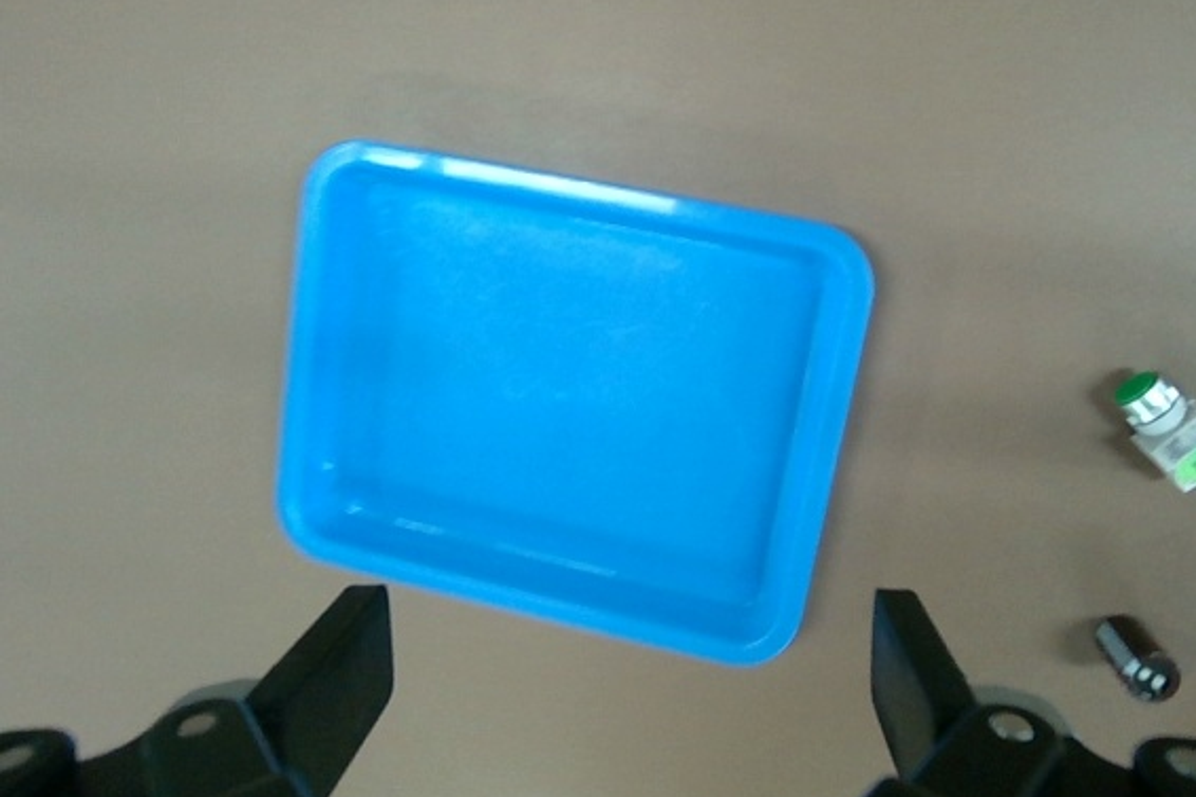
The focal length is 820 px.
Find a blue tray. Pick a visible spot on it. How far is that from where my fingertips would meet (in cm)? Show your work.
Where the fingertips would meet: at (631, 635), depth ≈ 16.4 cm
Blue tray: at (571, 390), depth ≈ 50.3 cm
Ahead = object depth − fingertip depth = 50.3 − 16.4 = 33.9 cm
Right of the fingertips ≈ -5.8 cm
Down from the fingertips ≈ -2.3 cm
Total distance = √(ahead² + right² + down²) = √(33.9² + (-5.8)² + (-2.3)²) = 34.5 cm
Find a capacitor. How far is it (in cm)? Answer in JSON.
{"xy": [1144, 664], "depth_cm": 43.5}
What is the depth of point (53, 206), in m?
0.536
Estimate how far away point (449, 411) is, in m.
0.517
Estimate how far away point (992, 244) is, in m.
0.455
